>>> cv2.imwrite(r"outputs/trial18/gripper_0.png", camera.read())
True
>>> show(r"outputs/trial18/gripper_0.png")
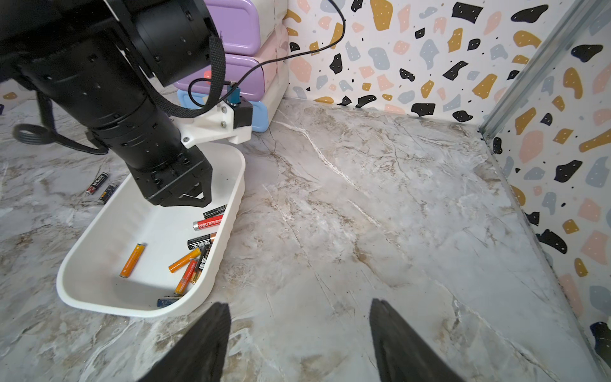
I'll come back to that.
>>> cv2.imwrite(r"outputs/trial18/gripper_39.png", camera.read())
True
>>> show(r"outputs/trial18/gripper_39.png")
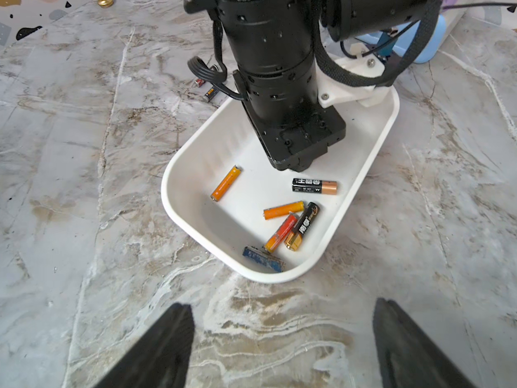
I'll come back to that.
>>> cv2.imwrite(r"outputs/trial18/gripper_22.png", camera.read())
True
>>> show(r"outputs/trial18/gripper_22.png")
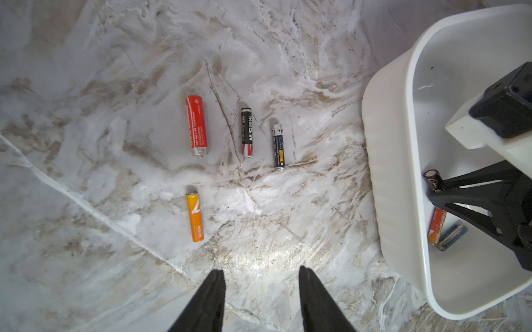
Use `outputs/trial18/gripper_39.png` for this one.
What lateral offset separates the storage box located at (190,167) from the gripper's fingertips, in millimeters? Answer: left by 100
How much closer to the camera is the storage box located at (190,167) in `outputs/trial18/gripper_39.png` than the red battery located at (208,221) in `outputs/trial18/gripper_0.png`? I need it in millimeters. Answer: 44
